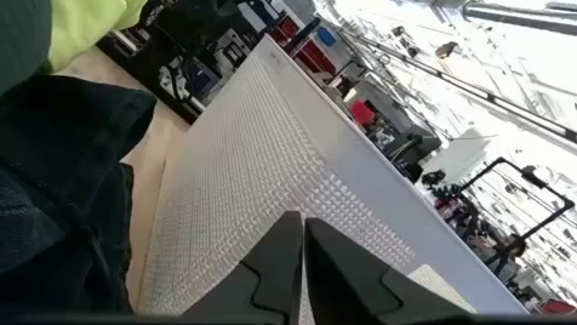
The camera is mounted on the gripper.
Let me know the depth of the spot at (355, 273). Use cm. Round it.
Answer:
I'd estimate 7 centimeters.
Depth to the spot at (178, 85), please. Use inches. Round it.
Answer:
It's roughly 28 inches from the lens.
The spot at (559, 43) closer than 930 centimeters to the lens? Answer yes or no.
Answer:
yes
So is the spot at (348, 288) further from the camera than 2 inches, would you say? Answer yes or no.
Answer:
yes
